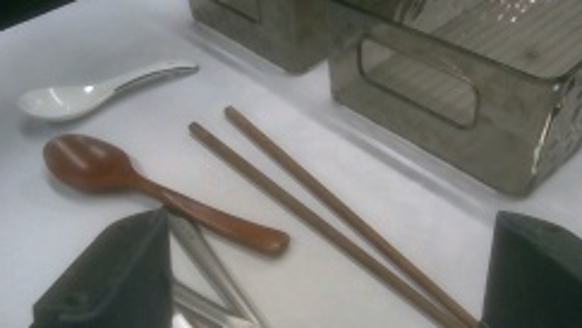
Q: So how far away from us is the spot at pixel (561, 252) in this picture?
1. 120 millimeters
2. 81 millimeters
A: 2
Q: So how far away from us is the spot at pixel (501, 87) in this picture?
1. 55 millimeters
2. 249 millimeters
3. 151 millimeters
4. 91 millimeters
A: 2
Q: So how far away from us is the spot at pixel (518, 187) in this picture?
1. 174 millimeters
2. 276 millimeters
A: 2
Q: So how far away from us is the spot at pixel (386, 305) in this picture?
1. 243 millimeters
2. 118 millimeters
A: 1
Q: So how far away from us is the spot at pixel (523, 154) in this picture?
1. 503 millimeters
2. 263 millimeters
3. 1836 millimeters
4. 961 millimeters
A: 2
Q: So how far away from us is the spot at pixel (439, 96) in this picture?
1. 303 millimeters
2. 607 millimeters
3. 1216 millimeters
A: 1
